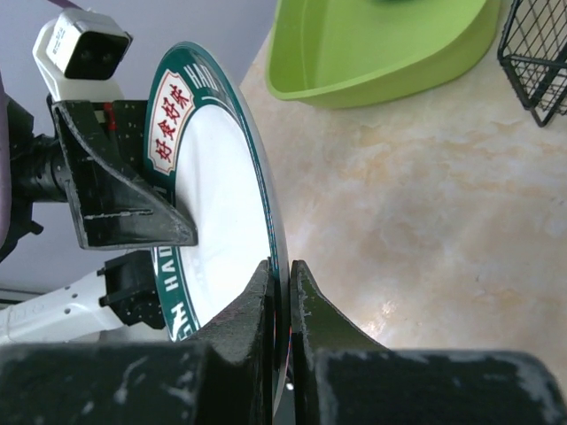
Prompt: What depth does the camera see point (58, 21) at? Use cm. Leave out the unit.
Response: 25.8

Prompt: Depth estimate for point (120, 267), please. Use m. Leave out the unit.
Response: 0.478

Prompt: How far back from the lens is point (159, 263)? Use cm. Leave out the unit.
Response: 28.0

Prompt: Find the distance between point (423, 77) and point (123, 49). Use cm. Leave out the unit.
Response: 27.0

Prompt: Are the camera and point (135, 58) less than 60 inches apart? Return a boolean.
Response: True

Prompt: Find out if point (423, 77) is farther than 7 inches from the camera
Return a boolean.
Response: True

